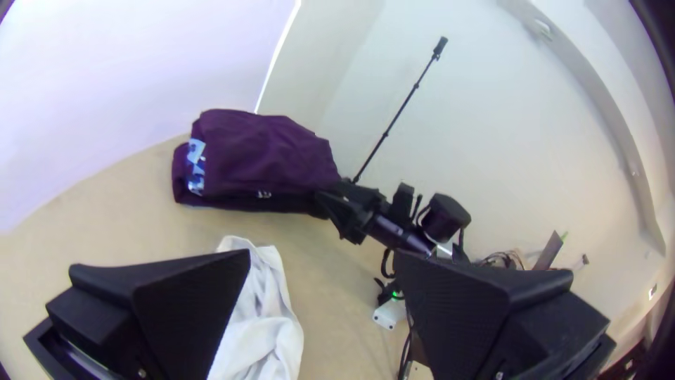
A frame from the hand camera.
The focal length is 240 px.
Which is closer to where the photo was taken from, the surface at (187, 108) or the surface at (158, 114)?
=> The surface at (158, 114)
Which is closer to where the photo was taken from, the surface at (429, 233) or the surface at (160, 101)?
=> The surface at (429, 233)
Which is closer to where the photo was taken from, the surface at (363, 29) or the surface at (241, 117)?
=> The surface at (241, 117)
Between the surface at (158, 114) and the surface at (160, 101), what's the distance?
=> About 0.042 meters
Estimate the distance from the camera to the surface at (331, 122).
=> About 1.961 meters
